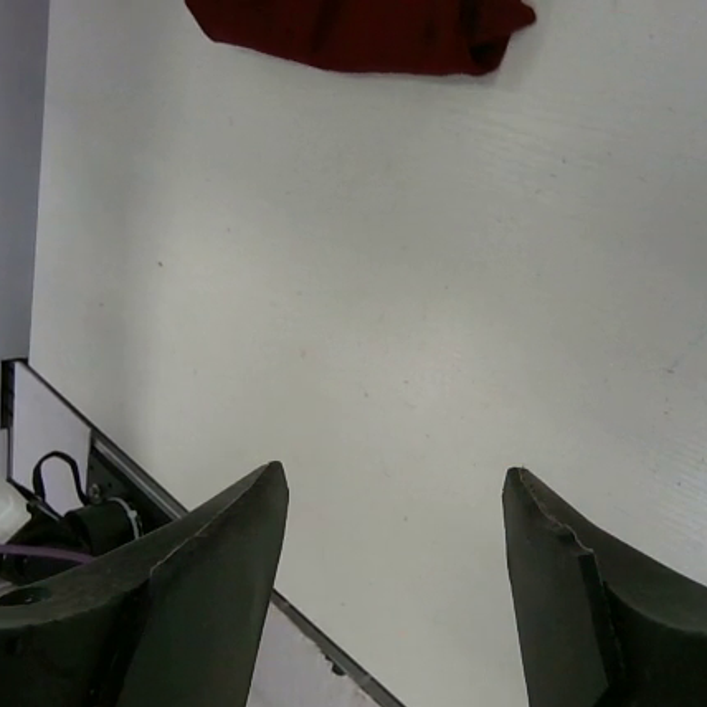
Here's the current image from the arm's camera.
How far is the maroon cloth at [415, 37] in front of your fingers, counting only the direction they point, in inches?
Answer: roughly 13.0 inches
